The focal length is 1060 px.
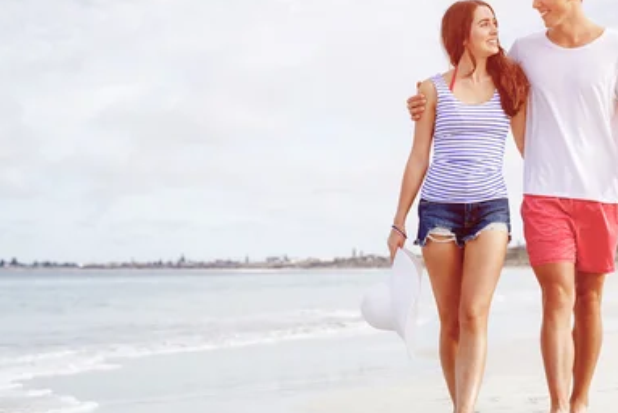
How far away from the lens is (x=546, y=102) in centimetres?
443

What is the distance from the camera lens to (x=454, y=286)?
4420 millimetres

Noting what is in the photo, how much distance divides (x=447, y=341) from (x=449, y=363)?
4.4 inches

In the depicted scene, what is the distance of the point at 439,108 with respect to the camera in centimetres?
437

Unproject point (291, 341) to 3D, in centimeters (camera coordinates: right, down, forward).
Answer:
(-21, 159, 1258)

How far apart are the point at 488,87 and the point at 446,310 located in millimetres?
954

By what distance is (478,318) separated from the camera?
4339 millimetres

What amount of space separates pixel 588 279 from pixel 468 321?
2.01ft

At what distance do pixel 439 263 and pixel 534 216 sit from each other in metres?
0.46

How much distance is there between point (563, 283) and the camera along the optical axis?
439 cm

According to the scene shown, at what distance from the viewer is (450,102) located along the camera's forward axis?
4.35 meters

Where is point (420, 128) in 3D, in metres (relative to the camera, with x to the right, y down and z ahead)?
(0.47, -0.33, 4.45)

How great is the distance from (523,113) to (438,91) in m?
0.41

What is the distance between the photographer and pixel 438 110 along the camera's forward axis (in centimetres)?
437

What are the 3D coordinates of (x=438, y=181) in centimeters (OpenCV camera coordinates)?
(53, -10, 435)

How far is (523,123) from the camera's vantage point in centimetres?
455

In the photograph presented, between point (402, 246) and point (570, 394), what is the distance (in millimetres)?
988

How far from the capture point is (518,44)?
4.61 meters
